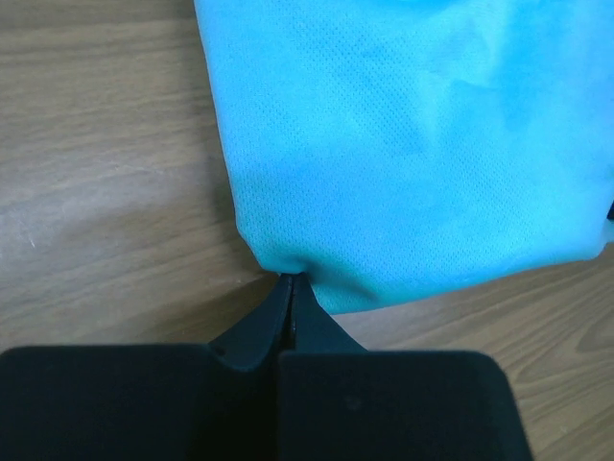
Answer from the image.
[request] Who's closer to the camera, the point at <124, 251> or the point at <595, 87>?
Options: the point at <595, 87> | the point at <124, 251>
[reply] the point at <124, 251>
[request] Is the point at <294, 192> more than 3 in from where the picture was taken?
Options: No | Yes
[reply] Yes
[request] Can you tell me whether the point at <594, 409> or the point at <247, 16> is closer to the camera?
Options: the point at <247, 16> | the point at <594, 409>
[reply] the point at <247, 16>
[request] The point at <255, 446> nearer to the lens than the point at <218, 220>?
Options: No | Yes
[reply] Yes
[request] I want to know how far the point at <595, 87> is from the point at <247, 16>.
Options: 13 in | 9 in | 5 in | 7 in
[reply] 7 in
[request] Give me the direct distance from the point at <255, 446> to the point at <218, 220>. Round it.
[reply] 4 in.
